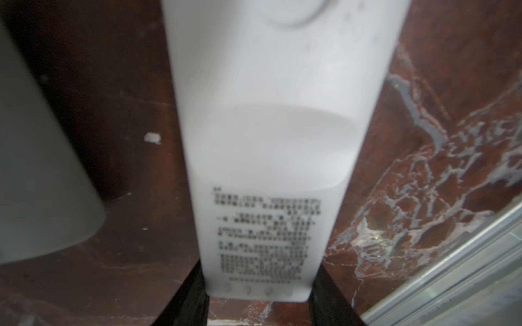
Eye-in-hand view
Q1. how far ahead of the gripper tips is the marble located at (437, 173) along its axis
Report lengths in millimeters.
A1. 11 millimeters in the pointing direction.

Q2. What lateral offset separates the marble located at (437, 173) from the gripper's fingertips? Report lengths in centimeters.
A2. That's 8.3 centimeters right.

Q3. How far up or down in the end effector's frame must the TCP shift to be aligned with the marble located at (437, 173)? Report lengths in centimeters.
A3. Move the gripper 4.6 centimeters up.

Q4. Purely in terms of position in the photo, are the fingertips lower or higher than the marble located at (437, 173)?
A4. In the photo, the fingertips appear lower than the marble located at (437, 173).

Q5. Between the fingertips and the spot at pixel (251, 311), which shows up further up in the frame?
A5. In the frame, the fingertips appear further up.

